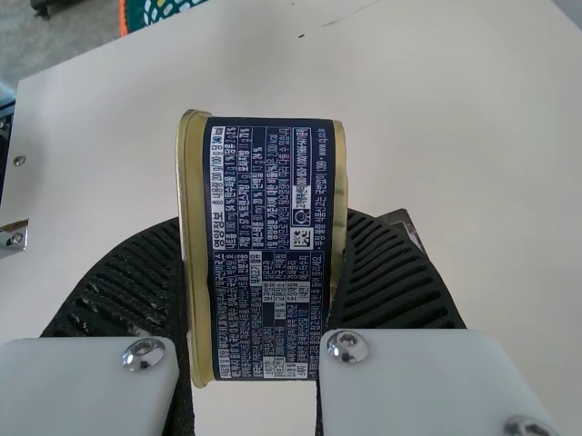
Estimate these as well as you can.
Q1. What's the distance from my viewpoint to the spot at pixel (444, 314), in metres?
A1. 0.079 metres or so.

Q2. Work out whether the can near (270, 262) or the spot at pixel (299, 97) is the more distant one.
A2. The spot at pixel (299, 97) lies farther out.

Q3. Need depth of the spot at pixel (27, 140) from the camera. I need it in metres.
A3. The camera is 0.457 metres from the spot at pixel (27, 140).

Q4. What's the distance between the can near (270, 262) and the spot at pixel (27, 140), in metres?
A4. Straight line: 0.502 metres.

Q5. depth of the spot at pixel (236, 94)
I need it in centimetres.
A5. 39.5 centimetres or so.

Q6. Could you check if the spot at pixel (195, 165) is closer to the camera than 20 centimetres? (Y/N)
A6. Y

